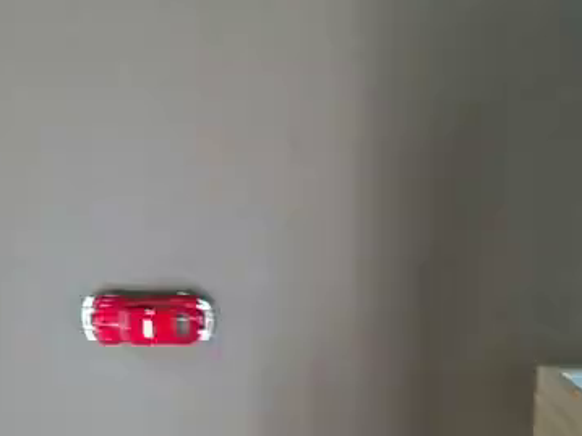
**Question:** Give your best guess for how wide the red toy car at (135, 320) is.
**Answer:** ~4.4 centimeters

